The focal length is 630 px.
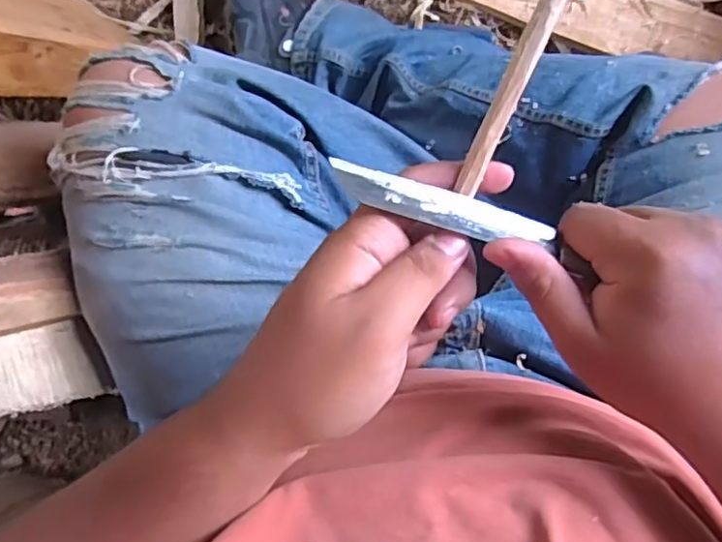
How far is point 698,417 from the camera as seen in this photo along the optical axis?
0.857 feet

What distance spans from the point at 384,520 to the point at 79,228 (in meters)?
0.32

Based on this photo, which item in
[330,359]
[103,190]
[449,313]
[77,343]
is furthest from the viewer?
[77,343]

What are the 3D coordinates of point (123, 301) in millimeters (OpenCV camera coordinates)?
(-164, 20, 460)

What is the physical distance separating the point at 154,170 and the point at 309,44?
0.27 meters

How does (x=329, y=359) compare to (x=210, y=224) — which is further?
(x=210, y=224)

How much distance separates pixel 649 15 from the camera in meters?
0.71

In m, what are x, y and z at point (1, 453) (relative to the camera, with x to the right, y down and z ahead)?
(-0.392, 0.199, 0.742)

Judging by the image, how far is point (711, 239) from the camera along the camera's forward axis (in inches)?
9.99

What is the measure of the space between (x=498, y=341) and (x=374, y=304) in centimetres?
22.5

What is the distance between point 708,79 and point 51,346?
58.2 centimetres

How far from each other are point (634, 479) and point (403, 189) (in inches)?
7.57

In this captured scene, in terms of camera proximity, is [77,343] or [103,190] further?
[77,343]

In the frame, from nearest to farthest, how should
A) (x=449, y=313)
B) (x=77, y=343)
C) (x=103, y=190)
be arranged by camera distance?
(x=449, y=313) < (x=103, y=190) < (x=77, y=343)

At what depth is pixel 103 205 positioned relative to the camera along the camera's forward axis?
471 millimetres

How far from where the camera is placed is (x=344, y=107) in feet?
1.83

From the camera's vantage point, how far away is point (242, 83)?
1.663 ft

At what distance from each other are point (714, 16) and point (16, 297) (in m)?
0.78

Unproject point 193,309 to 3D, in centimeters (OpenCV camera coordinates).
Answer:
(-11.7, 2.6, 46.3)

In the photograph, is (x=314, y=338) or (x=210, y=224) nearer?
(x=314, y=338)

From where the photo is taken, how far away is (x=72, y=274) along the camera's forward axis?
1.701 ft

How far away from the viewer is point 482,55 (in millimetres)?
615

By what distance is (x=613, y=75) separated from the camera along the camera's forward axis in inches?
21.25
